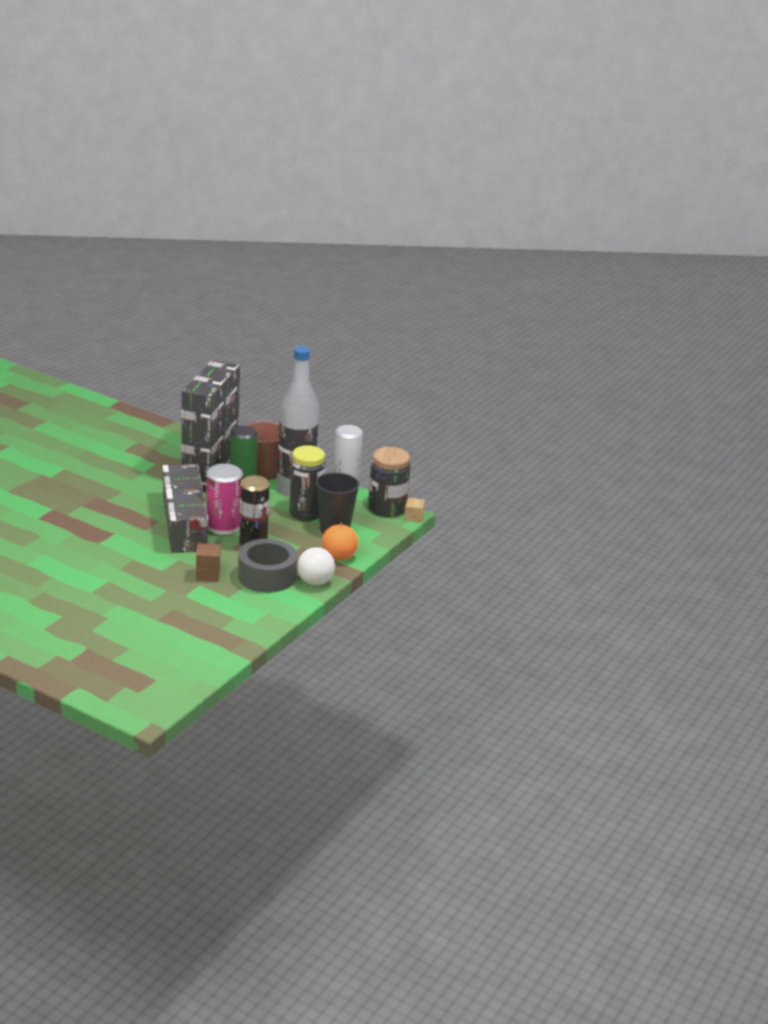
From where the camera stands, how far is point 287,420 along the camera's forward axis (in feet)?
9.630

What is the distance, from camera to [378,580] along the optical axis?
400.6 cm

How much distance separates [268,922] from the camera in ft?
9.592

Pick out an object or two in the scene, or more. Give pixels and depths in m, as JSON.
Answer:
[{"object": "jar", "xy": [305, 482], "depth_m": 2.885}, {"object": "cup", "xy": [336, 499], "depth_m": 2.836}]

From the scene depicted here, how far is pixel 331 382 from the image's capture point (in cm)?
504.1

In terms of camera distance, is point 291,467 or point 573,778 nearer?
point 291,467

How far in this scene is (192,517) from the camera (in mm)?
2779

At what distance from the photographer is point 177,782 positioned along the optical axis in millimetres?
3257

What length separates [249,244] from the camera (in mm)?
6108

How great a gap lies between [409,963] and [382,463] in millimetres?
939

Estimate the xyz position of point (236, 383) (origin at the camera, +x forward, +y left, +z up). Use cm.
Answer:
(303.3, 29.3, 25.5)

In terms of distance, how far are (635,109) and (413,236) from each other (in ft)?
3.300

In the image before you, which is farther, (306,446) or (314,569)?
(306,446)

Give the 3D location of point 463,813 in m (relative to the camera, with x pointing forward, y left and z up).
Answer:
(3.233, -0.168, -0.638)

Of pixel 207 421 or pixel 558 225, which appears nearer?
pixel 207 421

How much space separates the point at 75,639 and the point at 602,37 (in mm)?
4132

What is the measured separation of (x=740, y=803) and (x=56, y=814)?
4.789 ft

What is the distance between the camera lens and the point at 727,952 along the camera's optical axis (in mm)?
2937
